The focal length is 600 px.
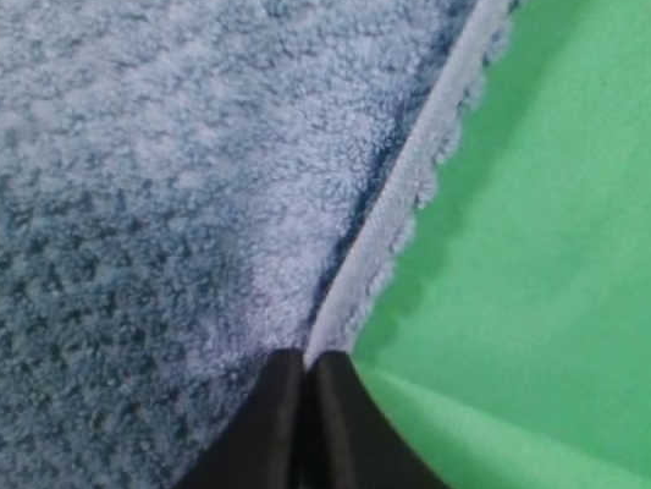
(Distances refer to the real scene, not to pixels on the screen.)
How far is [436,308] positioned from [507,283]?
1.4 centimetres

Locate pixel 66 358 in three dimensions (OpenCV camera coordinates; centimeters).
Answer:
(-5.6, 2.5, 13.0)

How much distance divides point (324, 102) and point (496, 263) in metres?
0.045

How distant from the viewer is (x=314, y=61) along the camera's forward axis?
113 millimetres

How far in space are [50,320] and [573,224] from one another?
0.108 metres

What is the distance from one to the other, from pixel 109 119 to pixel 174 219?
0.077 ft

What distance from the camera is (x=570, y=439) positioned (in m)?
0.125

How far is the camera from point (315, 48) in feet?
0.367

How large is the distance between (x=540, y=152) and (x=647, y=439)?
2.40 inches

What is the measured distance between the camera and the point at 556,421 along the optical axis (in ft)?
0.407

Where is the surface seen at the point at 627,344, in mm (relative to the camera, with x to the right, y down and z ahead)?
(58, 19, 120)

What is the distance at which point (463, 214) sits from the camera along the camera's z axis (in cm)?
11.7

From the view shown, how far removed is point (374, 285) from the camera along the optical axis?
11.9 cm

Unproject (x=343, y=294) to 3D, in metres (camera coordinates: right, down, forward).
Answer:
(0.004, 0.010, 0.119)

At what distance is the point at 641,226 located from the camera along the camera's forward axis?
0.379ft

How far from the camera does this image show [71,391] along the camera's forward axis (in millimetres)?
131

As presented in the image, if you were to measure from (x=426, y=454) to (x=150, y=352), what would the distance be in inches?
2.40

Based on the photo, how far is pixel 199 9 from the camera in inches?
4.43
